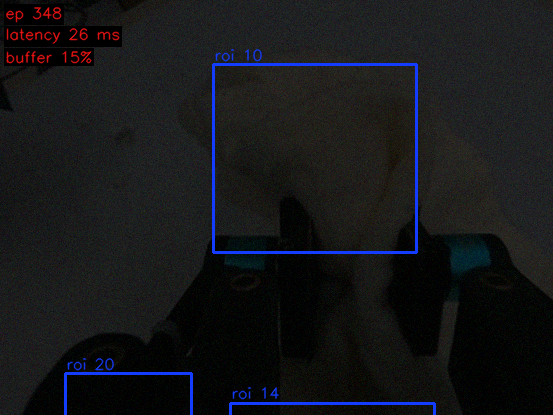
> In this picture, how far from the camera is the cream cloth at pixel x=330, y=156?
9.2 centimetres.
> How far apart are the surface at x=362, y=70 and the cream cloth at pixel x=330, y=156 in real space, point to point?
4.8 centimetres.
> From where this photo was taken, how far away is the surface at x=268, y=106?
12.6 centimetres.
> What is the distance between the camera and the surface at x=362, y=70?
12.4 centimetres.
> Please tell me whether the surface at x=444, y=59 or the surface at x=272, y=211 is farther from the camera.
The surface at x=444, y=59.
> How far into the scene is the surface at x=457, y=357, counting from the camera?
7.1 centimetres.
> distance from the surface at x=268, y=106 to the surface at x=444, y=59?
22.7 centimetres.
